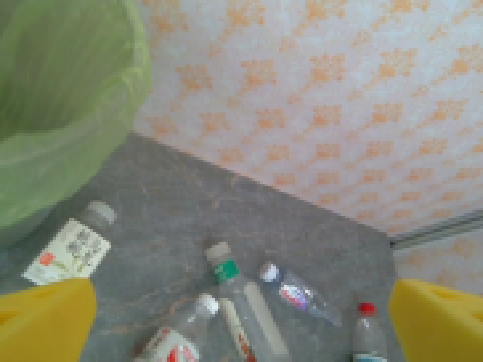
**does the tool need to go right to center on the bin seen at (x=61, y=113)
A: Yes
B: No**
B

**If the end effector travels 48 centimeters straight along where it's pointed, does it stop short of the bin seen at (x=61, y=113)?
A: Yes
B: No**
B

